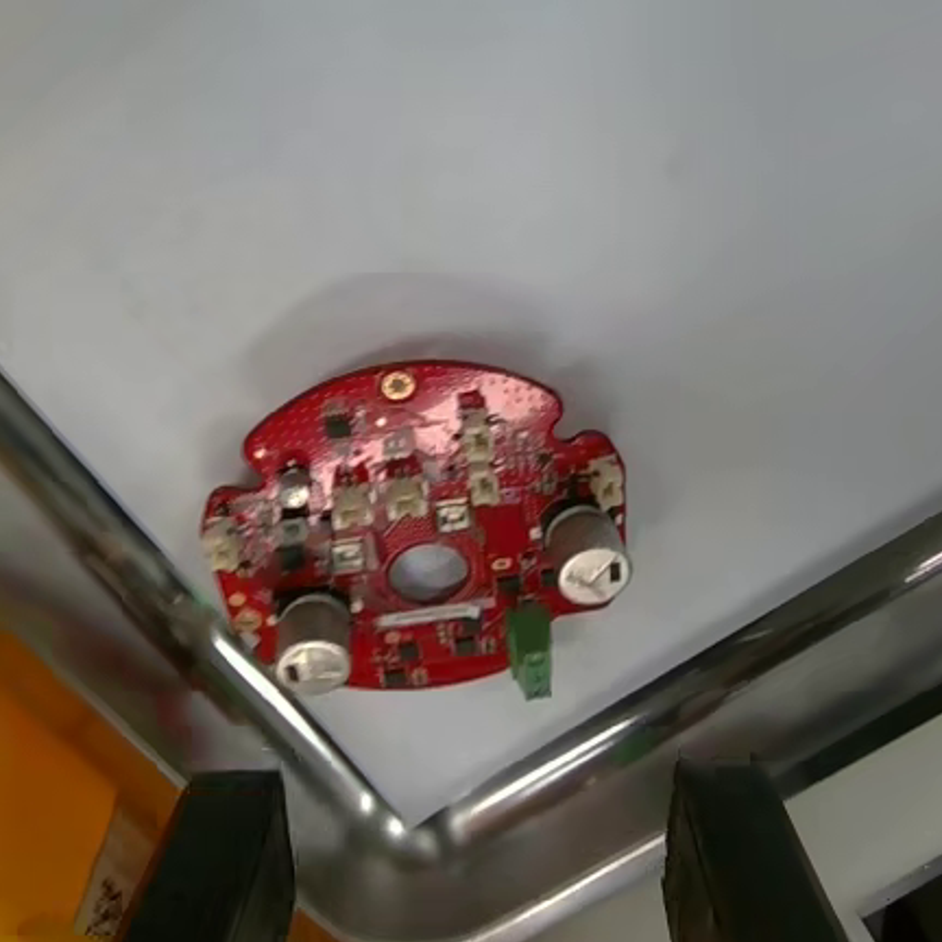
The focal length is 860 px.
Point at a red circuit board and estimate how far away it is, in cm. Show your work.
Pixel: (489, 467)
Opposite edges: (203, 532), (624, 516)
Apparent span = sqrt((624 - 203)^2 + (532 - 516)^2) = 421 px
True span ≈ 9.0 cm
Distance from the camera = focal length * true span / apparent span = 860 * 9.0 / 421 = 18.4 cm
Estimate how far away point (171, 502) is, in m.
0.186
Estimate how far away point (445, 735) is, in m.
0.218
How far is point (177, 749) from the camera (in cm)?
19.6
